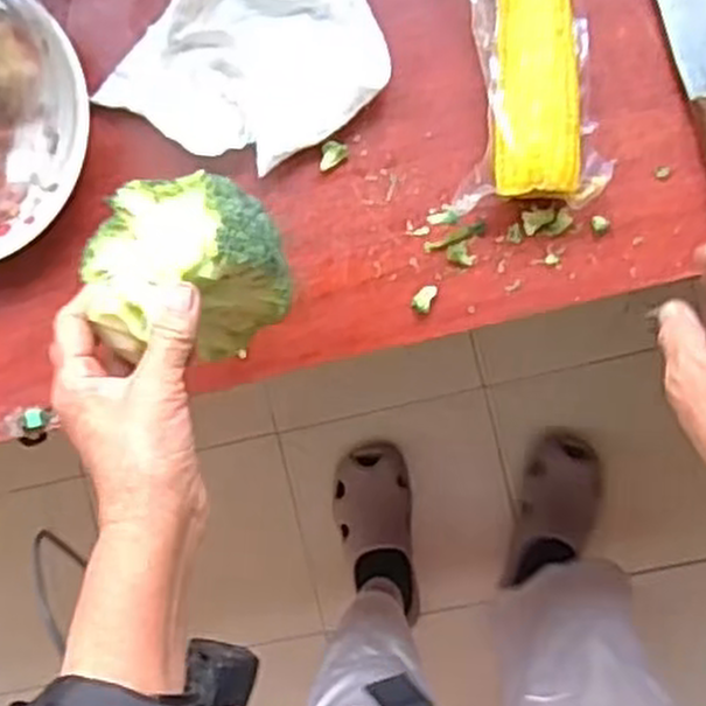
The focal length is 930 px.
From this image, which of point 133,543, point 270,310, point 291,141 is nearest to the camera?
point 133,543

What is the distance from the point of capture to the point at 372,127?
0.602 meters

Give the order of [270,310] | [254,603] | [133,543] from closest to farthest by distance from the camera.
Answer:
[133,543] < [270,310] < [254,603]

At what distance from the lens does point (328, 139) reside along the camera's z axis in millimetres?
589

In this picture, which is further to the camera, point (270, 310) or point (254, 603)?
point (254, 603)

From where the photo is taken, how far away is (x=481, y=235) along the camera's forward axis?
1.950 feet

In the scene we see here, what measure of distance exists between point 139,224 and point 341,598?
35.59 inches

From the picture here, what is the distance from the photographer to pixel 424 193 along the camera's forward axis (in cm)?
59.7

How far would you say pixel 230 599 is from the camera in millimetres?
1294

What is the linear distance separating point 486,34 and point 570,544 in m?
0.789

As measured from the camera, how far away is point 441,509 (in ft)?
4.280

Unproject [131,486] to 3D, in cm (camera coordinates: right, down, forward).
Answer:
(-9.9, 5.9, 40.2)

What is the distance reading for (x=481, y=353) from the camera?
1.295 metres

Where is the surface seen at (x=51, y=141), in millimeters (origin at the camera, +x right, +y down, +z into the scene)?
(-197, -138, 585)

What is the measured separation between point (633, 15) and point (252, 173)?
0.810 ft

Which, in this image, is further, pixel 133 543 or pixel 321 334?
pixel 321 334

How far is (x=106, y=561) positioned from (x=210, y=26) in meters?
0.359

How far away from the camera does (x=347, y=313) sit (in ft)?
1.971

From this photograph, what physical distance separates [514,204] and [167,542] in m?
0.315

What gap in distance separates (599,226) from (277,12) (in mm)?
242

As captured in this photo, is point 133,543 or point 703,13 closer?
point 133,543

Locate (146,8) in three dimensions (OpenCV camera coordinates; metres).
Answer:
(-0.138, -0.227, 0.600)

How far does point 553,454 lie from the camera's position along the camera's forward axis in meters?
1.249
